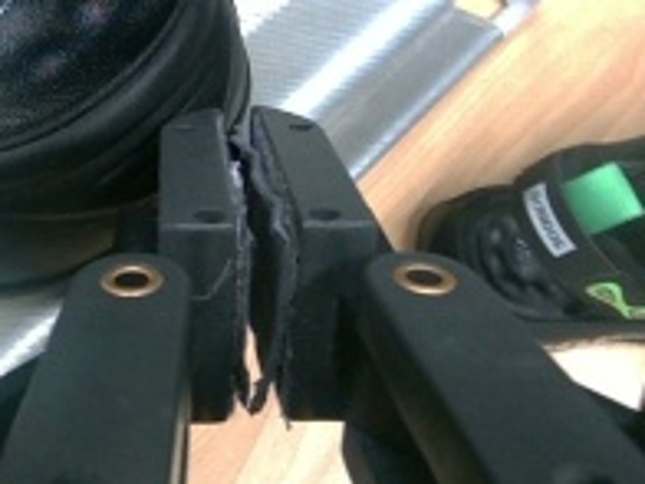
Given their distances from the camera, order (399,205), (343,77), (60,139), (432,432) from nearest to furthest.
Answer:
(432,432), (60,139), (343,77), (399,205)

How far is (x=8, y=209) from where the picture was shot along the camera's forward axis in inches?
3.78

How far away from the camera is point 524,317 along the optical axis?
0.997 feet

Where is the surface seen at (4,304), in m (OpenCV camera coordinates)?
(-0.045, 0.009, 0.096)

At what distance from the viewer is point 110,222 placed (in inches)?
3.71

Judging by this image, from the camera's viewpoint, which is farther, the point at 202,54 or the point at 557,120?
the point at 557,120

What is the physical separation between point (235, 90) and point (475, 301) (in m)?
0.05

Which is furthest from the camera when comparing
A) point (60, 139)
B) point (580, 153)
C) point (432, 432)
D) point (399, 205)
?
point (399, 205)

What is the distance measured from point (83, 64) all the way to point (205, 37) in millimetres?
18

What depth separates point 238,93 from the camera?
0.11 m

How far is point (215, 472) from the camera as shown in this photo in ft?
0.93

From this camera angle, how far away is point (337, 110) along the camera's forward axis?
0.13m

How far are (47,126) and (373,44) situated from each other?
0.215 ft

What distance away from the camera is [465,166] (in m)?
0.35

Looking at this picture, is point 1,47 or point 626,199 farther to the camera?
point 626,199

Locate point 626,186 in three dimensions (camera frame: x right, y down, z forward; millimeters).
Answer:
(96, -19, 252)

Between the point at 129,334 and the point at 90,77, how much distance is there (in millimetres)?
47

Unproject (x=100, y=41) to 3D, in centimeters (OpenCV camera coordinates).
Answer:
(-3.2, -2.9, 9.9)

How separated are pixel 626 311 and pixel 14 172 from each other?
0.26 metres

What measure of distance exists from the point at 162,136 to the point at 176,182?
0.034ft

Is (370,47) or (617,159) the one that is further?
(617,159)

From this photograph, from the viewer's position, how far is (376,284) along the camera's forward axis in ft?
0.26

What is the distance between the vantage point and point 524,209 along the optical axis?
0.898ft
